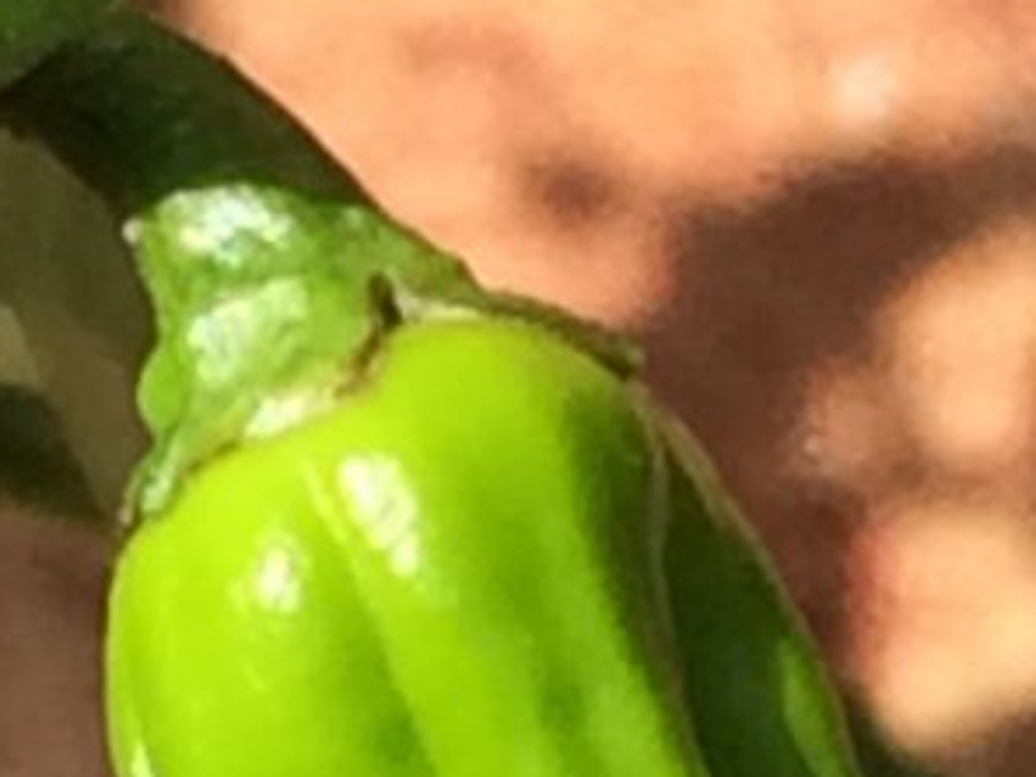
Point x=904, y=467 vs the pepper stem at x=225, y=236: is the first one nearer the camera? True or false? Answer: false
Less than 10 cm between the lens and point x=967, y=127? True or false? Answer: false
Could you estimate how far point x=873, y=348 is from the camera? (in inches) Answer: 11.5
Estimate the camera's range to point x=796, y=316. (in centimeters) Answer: 29.5
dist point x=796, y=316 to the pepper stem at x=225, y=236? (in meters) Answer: 0.125
